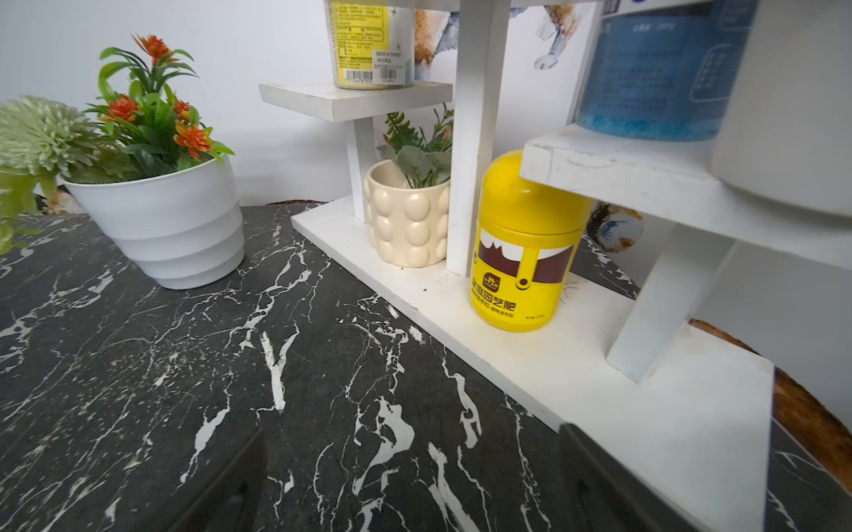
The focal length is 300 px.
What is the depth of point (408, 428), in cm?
20.0
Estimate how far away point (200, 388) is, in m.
0.227
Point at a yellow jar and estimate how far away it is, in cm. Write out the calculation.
Location: (530, 226)
Edges: (477, 227), (572, 261)
Size in pixels = √((572 - 477)² + (261 - 227)²) = 101 px
Physical size ≈ 7.0 cm
Distance = focal length · physical size / size in pixels = 300 · 7.0 / 101 = 20.8 cm
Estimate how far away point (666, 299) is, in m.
0.175
